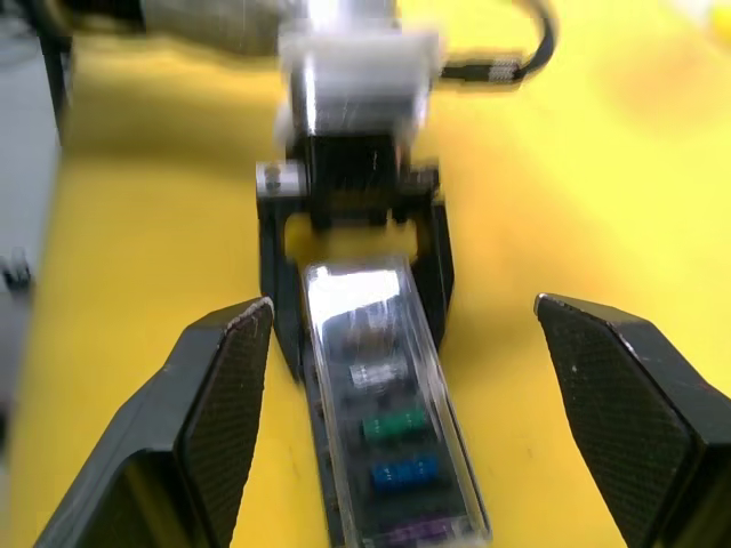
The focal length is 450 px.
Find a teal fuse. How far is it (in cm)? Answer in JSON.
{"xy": [390, 427], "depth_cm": 14.2}
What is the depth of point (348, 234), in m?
0.22
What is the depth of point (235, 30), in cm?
19.1
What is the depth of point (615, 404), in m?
0.07
